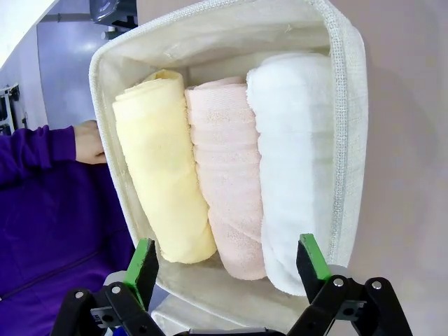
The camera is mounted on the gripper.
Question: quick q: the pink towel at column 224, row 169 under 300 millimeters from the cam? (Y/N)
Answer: Y

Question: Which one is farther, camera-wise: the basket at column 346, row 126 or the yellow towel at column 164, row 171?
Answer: I'd go with the yellow towel.

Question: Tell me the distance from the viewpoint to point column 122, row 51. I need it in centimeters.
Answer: It's 19.9 centimeters away.

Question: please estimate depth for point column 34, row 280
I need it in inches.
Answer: Point column 34, row 280 sits about 13.2 inches away.

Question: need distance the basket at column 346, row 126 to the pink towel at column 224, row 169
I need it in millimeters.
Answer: Around 129 millimeters.

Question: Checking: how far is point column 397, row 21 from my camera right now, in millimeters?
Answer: Maybe 161 millimeters.

